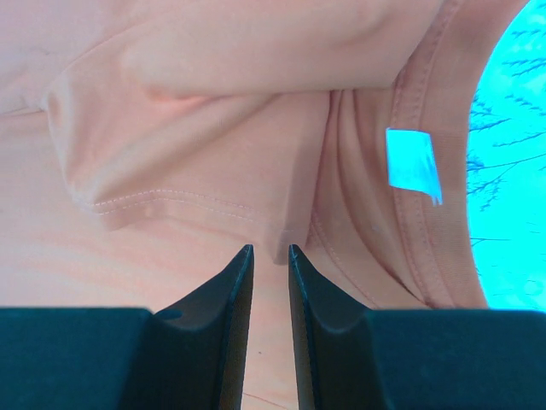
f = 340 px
Suppose the orange fabric @ column 184, row 125 and a cup placed at the exact middle of the image trade positions. Which way does the cup travel, left or right? Answer: left
If you stood in front of the camera facing into its lens, which hand would be on the side of the orange fabric @ column 184, row 125: left or right? Answer: right
